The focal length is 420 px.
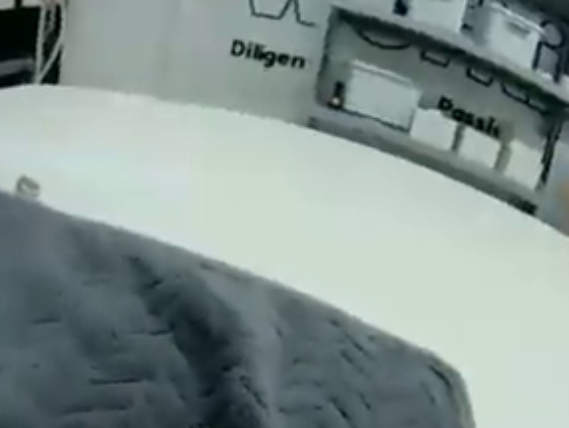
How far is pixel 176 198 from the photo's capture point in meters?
0.38

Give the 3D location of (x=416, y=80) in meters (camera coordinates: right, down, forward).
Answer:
(0.843, -0.845, 2.456)

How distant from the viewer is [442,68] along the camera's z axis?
240.0 cm

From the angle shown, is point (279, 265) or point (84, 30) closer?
point (279, 265)

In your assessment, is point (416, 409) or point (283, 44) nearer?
point (416, 409)

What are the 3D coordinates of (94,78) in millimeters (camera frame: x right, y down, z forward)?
(-1205, -976, 2566)

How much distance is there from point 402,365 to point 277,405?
86 mm

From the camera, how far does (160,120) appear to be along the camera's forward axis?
71.6 cm

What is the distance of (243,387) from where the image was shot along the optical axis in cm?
16.5

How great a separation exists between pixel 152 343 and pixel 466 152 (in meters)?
2.28

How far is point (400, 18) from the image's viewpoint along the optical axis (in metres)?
1.81

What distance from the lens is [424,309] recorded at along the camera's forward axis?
12.13 inches

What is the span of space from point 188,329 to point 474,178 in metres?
2.50

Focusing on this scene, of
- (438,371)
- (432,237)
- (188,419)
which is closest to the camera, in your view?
(188,419)

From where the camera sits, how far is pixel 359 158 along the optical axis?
0.79 m

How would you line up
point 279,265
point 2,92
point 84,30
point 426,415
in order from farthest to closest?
point 84,30 > point 2,92 > point 279,265 > point 426,415

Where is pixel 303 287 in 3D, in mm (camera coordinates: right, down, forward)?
(13, 49, 283)

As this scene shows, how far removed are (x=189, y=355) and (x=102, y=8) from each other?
2.86m

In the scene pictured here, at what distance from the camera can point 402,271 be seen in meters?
0.36

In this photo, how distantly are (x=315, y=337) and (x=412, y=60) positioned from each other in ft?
8.38

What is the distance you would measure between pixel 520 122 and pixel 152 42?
7.788 feet

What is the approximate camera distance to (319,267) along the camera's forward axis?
0.32 m

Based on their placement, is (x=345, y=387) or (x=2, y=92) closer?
(x=345, y=387)
